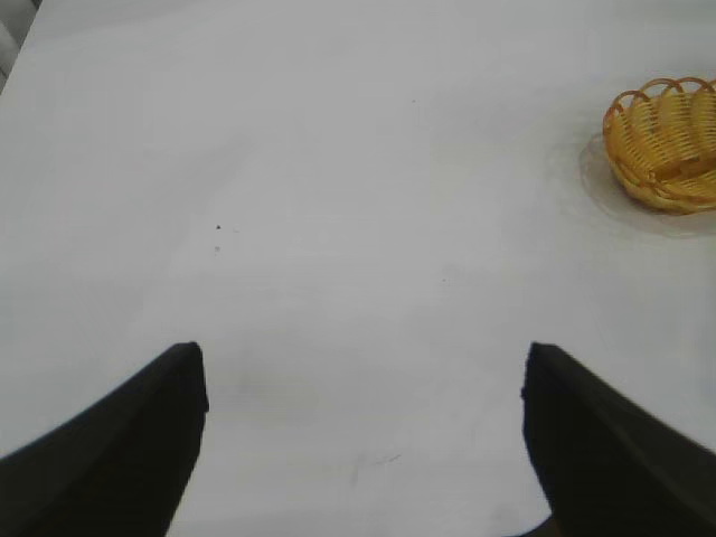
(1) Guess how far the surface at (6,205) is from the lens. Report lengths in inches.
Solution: 17.1 inches
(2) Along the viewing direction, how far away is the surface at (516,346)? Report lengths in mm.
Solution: 374 millimeters
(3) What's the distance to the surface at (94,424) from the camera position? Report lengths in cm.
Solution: 8.6 centimeters
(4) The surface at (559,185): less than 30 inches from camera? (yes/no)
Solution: yes
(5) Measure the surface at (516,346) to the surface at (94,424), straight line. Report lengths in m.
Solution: 0.321 meters
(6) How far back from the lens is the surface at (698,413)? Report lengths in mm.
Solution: 350 millimeters
